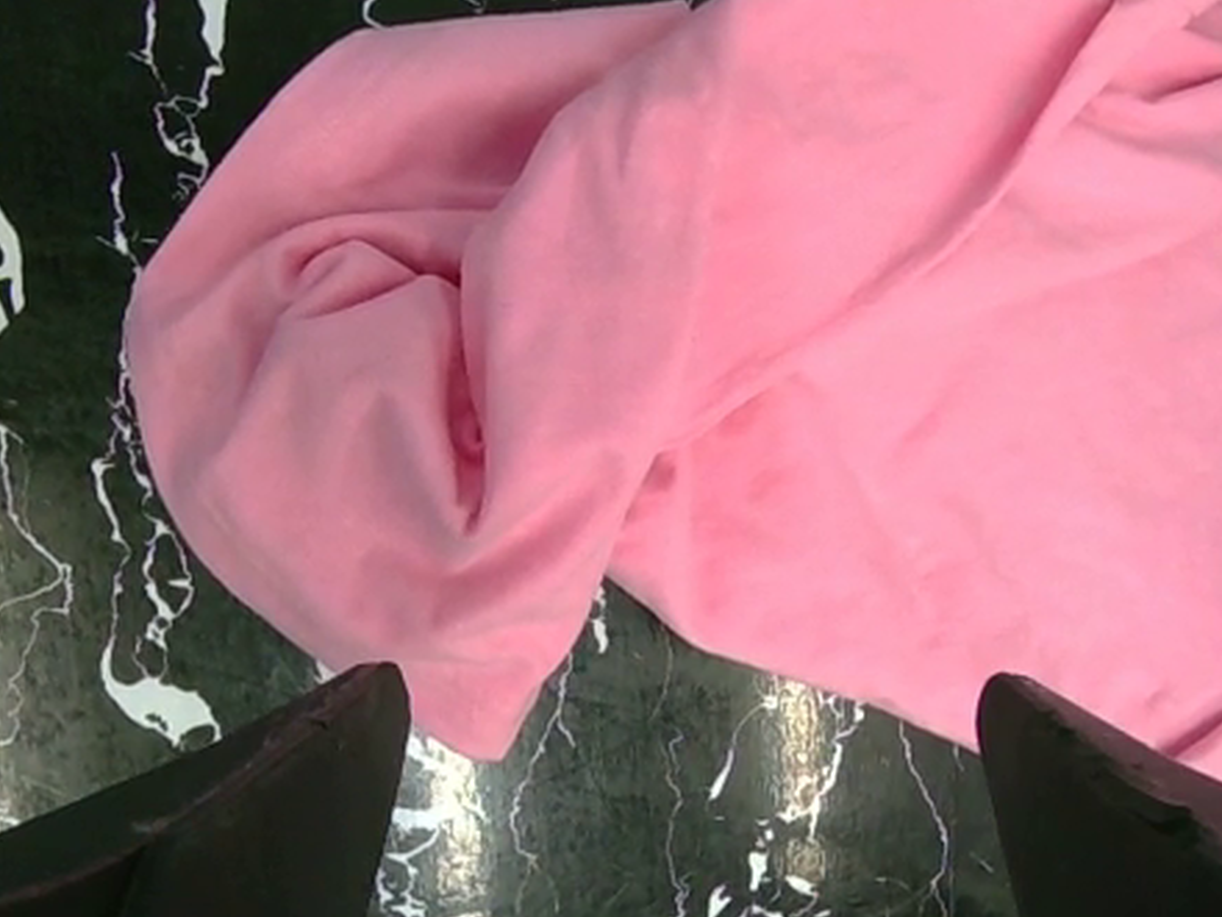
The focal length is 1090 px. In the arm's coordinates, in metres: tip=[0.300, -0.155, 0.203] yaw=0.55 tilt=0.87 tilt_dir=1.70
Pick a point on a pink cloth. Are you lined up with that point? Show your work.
Pink cloth: pixel (920, 307)
Going straight down, the gripper lands at: (449, 575)
Error right in the image ≈ 0.168 m
Error up in the image ≈ 0.082 m
Image right, in the arm's axes = (cos(yaw), sin(yaw)) = (cos(0.55), sin(0.55)) = (0.853, 0.523)
Image up, in the arm's axes = (-sin(yaw), cos(yaw)) = (-0.523, 0.853)
Move = error right × image right + error up × image up = 0.168 × (0.853, 0.523) + 0.082 × (-0.523, 0.853) = (0.100, 0.158) m
New position = tip + move = (0.300, -0.155) + (0.100, 0.158) = (0.400, 0.003) m
Distance to move = √(0.100² + 0.158²) = 0.187 m
Lined up (within 0.02 m)? 0.187 ≥ 0.02, so no
